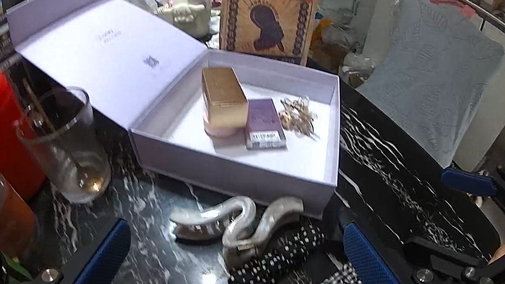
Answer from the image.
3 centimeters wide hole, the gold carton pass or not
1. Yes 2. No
2.

